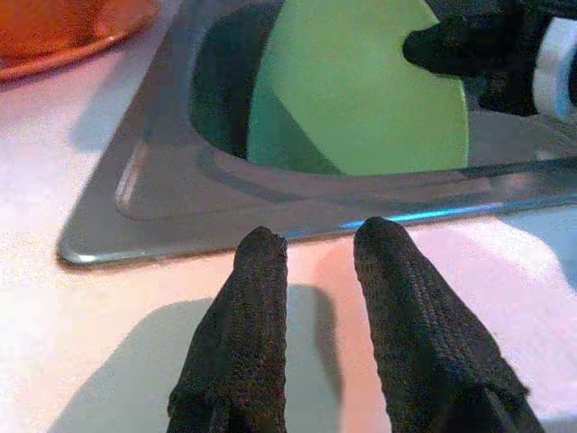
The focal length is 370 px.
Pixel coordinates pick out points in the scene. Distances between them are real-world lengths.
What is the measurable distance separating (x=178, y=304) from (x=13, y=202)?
11.4 cm

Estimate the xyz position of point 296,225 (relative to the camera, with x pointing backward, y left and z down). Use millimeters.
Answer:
(-145, -2, 3)

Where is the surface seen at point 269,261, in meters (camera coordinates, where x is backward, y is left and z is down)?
(-0.084, 0.005, 0.010)

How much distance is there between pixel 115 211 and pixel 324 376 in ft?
0.372

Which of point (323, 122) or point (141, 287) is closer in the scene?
point (141, 287)

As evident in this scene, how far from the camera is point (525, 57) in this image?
16.5cm

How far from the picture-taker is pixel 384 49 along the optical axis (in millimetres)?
222

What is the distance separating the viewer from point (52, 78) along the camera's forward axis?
0.286 metres

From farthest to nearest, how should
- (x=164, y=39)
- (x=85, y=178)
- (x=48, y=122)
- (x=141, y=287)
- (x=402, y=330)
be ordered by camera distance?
(x=164, y=39), (x=48, y=122), (x=85, y=178), (x=141, y=287), (x=402, y=330)

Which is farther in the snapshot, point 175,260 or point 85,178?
point 85,178

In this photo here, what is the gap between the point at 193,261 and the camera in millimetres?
139

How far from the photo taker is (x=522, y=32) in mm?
162

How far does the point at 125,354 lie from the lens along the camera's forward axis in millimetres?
118

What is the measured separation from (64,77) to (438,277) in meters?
0.325

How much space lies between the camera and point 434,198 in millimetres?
150

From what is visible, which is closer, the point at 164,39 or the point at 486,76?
the point at 486,76

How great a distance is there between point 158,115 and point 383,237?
0.187 meters

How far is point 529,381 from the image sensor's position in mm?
103

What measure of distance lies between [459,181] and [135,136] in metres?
0.172

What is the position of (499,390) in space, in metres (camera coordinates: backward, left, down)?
(-0.054, -0.031, 0.026)

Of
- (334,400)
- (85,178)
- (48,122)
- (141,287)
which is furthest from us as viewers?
(48,122)

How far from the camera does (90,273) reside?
0.139 metres

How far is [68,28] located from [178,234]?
262 millimetres
